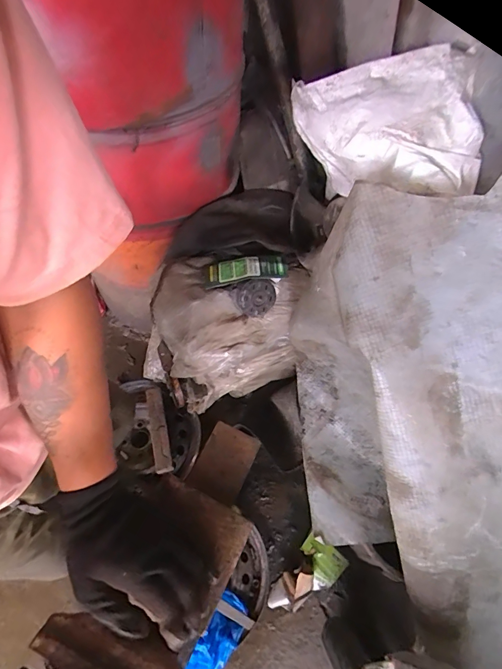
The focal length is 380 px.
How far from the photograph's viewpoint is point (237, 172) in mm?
1128

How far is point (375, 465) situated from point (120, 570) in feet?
2.888

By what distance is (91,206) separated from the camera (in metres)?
0.268

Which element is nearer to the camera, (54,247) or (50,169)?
(50,169)

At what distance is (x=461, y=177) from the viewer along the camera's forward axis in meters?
0.719

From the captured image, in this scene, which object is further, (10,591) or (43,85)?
(10,591)

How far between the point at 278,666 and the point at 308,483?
52.7cm

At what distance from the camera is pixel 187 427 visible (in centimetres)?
124.9

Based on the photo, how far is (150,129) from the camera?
2.592 ft

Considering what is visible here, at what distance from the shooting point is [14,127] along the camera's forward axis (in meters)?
0.201

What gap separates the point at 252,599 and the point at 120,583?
86.4cm

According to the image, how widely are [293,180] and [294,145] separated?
10.8 cm

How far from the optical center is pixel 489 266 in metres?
0.669

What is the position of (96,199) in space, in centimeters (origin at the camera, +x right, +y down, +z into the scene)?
(-10.9, -9.5, 26.8)

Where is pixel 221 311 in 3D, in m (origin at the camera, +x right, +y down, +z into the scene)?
(-0.076, -0.059, 0.979)

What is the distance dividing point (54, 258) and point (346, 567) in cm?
123.9

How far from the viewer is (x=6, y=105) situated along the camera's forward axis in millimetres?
192

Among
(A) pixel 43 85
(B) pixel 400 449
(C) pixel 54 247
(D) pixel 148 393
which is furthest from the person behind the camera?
(D) pixel 148 393

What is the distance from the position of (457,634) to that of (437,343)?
673 mm

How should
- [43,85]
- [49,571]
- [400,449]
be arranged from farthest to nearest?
[400,449]
[49,571]
[43,85]

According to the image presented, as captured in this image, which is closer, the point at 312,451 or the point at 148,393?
the point at 312,451

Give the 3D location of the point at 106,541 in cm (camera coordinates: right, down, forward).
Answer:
(-13.5, 19.3, 35.6)

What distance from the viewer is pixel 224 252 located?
1.038 m
